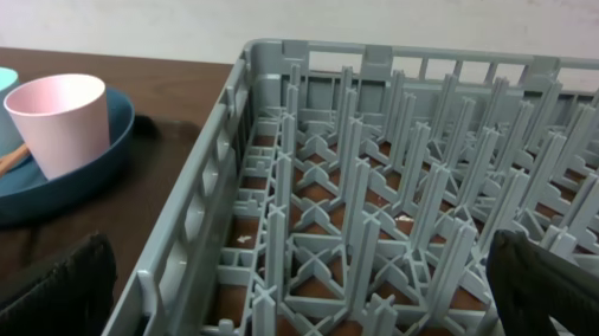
**Question:** To get the cup farther from the gripper, should someone slide it right or left in the camera image?
**Answer:** left

**Question:** Someone sees this photo directly on a screen. Which half, right or left, should they look at to find the cup?
**Answer:** left

